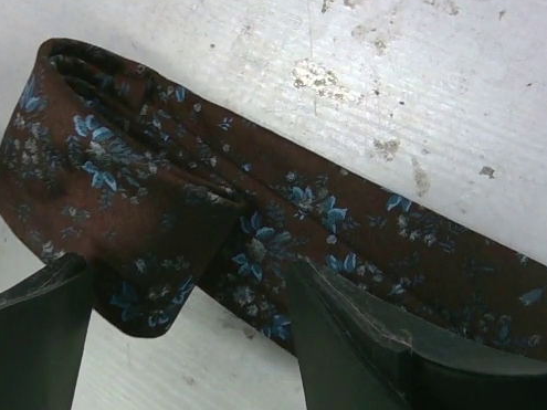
How far is the spot at (353,45) from me, looking through this camera, in inches?
approximately 7.1 in
Which has the lower depth value, the spot at (193,303) or the spot at (338,302)?
the spot at (338,302)
Between the spot at (193,303) and the spot at (338,302), how far is it, in inches?
approximately 4.1 in
How far off is the spot at (277,250) from the spot at (2,207), in inches?
approximately 3.9 in
Report the depth value at the spot at (2,207). Report lengths in inches.
approximately 6.2 in
between the spot at (271,332) and the spot at (429,340) which is further from camera
the spot at (271,332)
What's the spatial distance between the spot at (271,332) and the spot at (429,340), in inches?
approximately 4.1 in
Where along the depth axis is the spot at (277,250), counting from the camera, in inches?
approximately 7.0 in
